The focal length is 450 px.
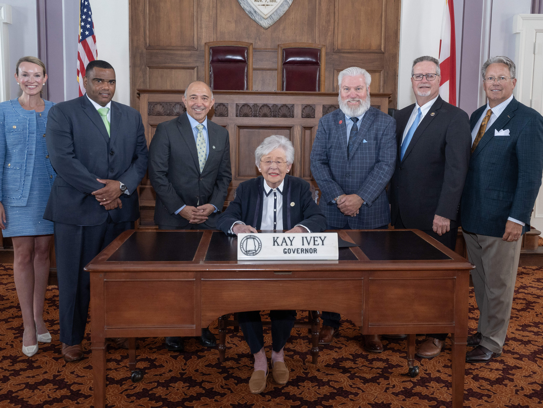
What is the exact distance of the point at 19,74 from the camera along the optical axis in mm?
2560

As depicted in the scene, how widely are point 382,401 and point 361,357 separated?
19.2 inches

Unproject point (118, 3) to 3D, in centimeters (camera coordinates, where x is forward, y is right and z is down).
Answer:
(549, -189, -247)

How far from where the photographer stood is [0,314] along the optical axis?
3.23 meters

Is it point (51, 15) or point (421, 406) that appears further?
point (51, 15)

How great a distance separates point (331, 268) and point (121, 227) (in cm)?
146

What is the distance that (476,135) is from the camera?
2.70 meters

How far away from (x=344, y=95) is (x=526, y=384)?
186cm

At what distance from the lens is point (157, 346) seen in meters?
2.72

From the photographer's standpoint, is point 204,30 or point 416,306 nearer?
point 416,306

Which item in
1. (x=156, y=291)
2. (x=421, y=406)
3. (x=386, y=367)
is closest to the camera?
(x=156, y=291)

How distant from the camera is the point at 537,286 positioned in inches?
157

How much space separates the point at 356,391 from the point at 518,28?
518cm

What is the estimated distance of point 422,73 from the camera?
272 cm

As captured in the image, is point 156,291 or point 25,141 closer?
point 156,291

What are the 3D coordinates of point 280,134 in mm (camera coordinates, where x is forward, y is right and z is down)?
(4352, 88, -674)

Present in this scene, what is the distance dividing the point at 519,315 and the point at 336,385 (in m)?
1.84

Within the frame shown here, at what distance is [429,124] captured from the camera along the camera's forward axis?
267 cm

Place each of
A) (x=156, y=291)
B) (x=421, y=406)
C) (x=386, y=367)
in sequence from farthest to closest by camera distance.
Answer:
1. (x=386, y=367)
2. (x=421, y=406)
3. (x=156, y=291)

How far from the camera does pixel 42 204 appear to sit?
2.63 metres

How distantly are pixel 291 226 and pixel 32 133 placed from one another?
1610mm

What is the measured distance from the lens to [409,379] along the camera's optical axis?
235cm

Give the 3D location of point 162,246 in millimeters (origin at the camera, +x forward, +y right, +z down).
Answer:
(2040, -500, 195)
